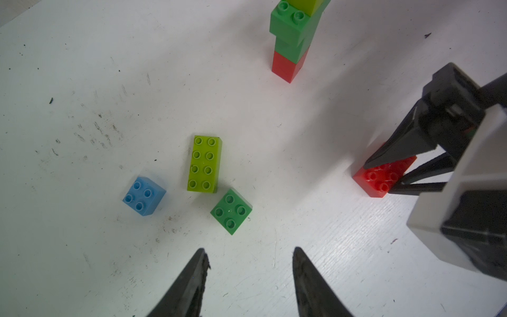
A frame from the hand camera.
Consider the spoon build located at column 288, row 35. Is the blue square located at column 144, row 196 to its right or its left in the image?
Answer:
left
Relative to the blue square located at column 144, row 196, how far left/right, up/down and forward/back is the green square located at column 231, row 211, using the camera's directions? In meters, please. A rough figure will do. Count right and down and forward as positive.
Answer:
0.10, 0.01, -0.02
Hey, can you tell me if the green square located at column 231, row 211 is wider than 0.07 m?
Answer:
No
